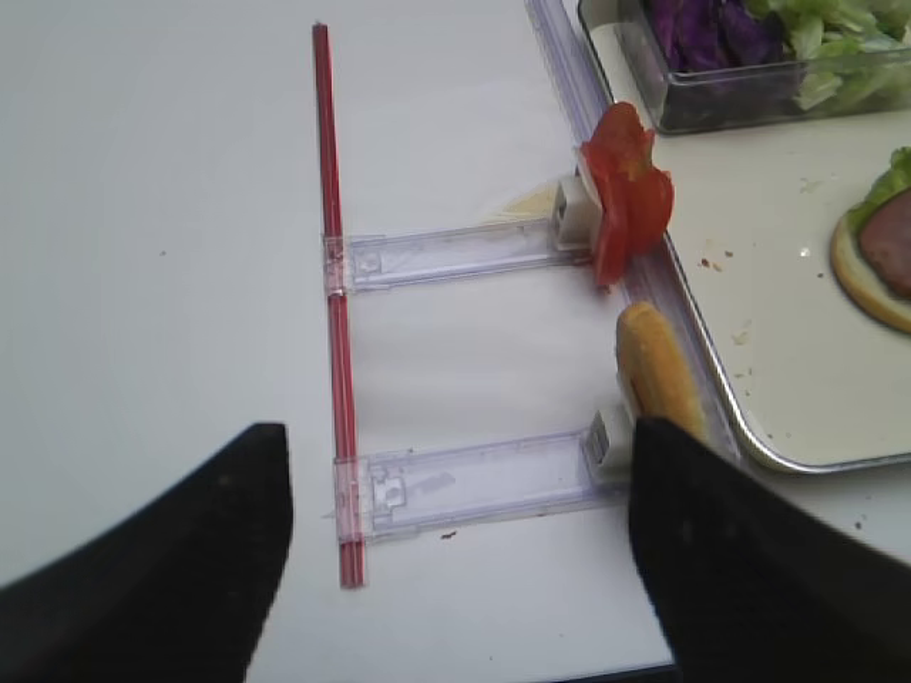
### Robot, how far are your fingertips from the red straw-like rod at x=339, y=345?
26.0 cm

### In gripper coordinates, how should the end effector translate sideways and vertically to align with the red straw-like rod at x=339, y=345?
left by 6.1 cm and down by 8.4 cm

